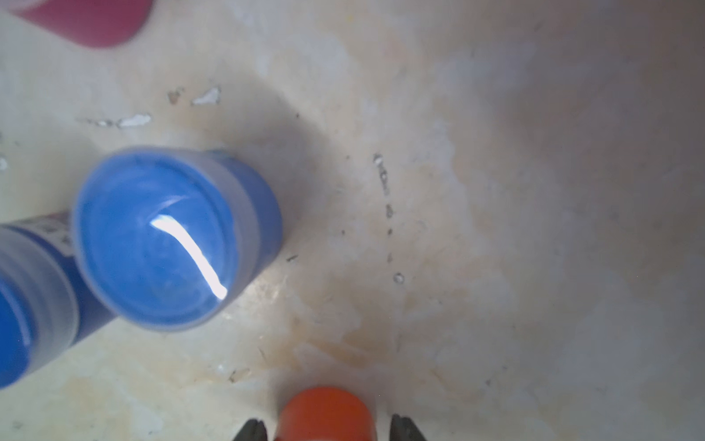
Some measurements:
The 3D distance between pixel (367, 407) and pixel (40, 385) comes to 4.5 inches.
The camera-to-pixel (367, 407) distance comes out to 3.7 inches.
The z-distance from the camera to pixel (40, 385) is 3.6 inches.
